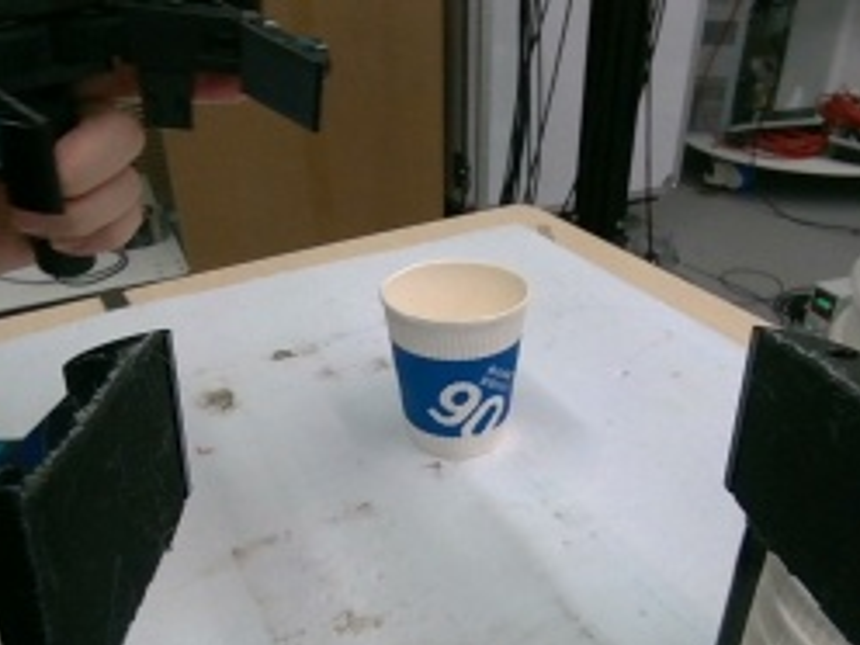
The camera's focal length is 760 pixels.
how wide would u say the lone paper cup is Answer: about 0.065 m
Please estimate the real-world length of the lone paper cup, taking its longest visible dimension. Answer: about 0.107 m
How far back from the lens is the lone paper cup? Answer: about 0.382 m
